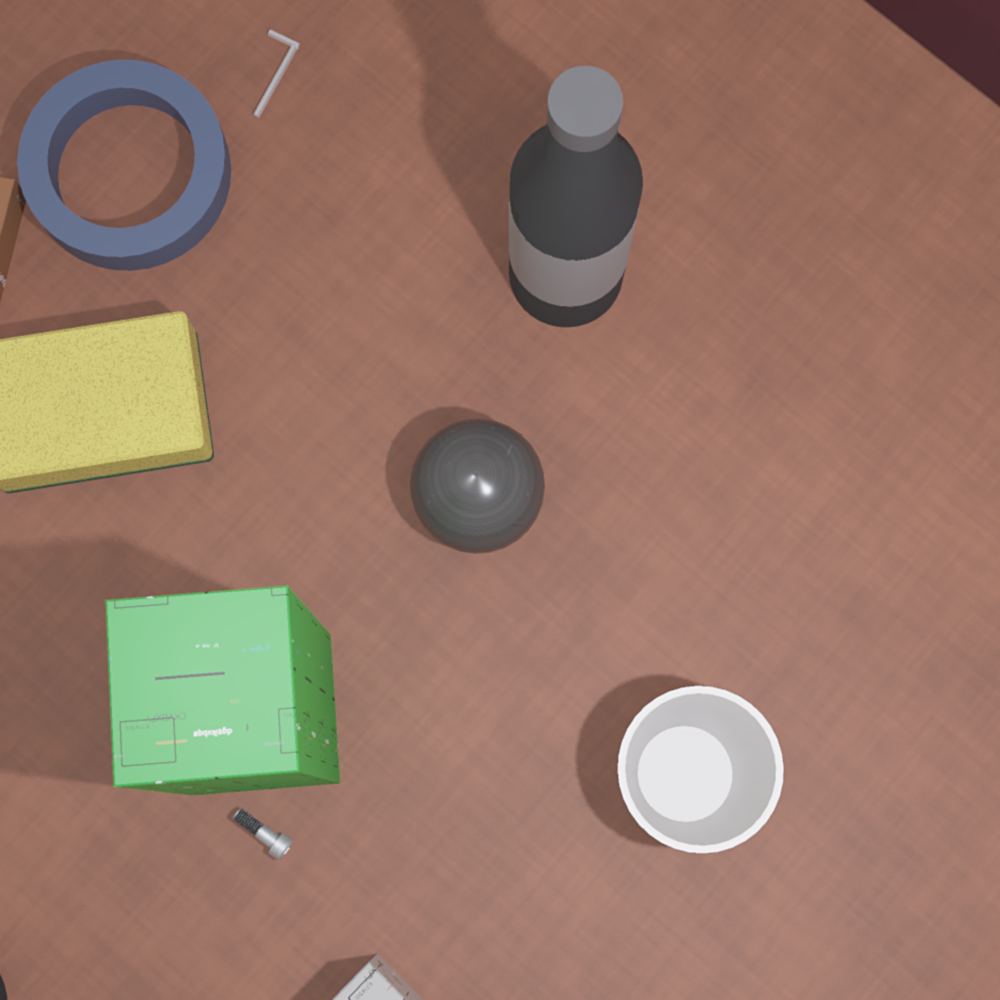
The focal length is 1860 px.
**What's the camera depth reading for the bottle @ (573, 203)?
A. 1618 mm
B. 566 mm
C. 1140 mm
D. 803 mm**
D

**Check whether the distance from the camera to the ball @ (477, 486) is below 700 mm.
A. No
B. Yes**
A

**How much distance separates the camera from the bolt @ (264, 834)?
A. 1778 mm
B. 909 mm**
B

